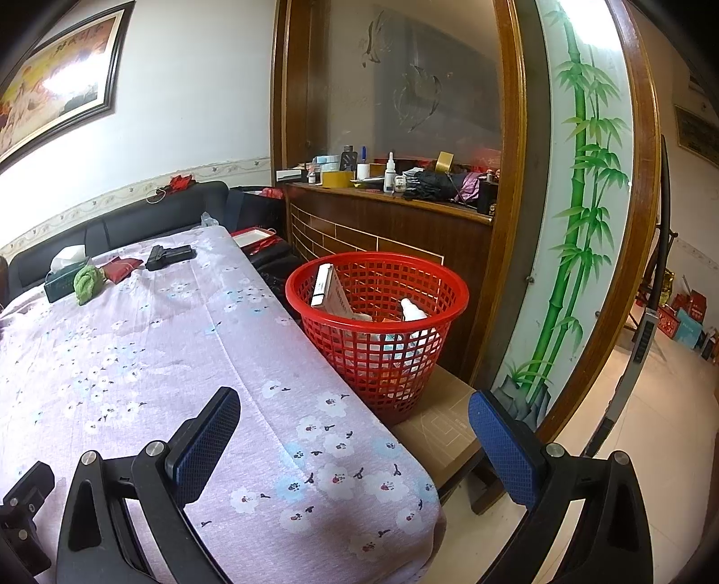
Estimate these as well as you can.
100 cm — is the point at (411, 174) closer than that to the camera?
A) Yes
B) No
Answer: A)
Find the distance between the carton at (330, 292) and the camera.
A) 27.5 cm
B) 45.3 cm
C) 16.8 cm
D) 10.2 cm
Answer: A)
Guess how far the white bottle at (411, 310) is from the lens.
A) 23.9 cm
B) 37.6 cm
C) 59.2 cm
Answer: B)
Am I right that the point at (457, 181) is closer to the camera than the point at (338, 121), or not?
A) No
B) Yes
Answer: B)
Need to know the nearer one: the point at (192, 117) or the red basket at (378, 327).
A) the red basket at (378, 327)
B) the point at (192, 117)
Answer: A)
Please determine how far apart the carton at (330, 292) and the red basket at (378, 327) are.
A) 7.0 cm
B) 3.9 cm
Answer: A)
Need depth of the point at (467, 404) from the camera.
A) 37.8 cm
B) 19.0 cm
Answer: A)
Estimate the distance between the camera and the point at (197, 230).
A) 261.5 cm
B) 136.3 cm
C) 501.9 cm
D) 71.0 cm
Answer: D)
